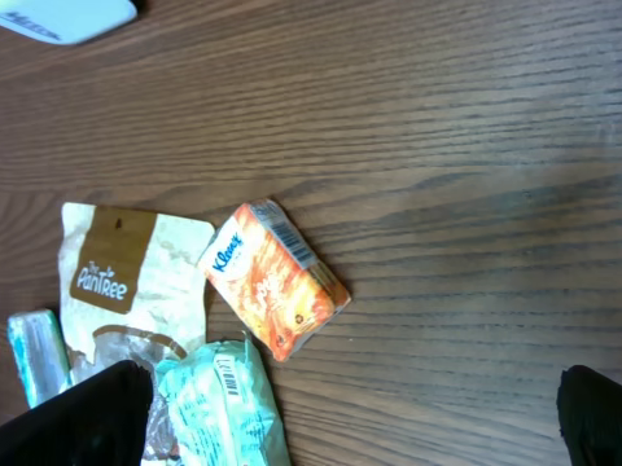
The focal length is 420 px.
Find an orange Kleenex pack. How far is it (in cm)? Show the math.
Pixel: (277, 277)
Edge pixels: (227, 222), (315, 330)
Size in the image = sqrt((315 - 227)^2 + (330 - 222)^2) = 139 px
True size: about 7.4 cm
Distance from the camera = focal length * true size / size in the image = 420 * 7.4 / 139 = 22.4 cm
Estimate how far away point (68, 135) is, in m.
0.309
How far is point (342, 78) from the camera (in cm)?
21.2
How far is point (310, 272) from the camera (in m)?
0.213
